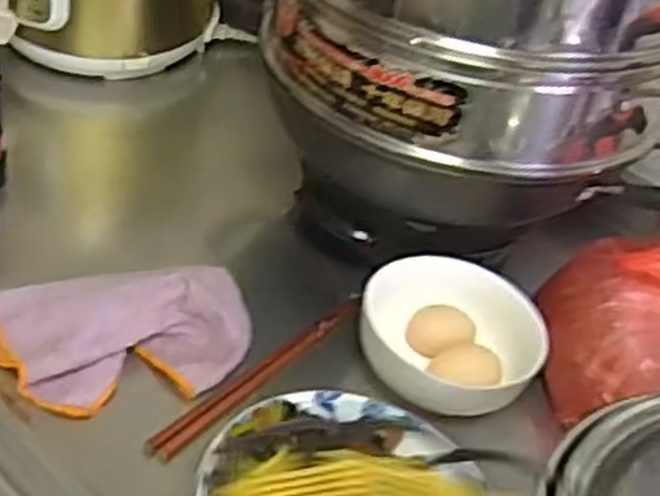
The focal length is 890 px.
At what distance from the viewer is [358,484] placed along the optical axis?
36.3 cm

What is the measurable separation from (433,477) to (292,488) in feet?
0.17

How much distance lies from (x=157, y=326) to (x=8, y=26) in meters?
0.41

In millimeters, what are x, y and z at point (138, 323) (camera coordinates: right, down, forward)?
(-149, 59, 686)

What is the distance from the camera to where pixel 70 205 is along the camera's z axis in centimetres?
106.8

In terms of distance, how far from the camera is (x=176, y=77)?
102.8cm

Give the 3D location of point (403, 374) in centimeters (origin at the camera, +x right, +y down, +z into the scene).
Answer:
(4.7, 9.0, 69.5)

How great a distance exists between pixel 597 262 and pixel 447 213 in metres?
0.13

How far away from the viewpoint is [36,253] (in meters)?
1.07

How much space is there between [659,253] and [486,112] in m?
0.17

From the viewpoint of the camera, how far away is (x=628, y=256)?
76.9 cm

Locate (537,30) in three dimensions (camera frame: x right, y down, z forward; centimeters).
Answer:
(14.0, -15.5, 67.1)

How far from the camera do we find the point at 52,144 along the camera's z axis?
1.02 m

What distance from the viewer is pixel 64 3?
0.88 m

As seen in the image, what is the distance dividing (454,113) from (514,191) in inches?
4.37

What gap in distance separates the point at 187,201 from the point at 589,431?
0.68 metres

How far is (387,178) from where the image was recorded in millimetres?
716

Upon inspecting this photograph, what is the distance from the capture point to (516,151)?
74.4 cm
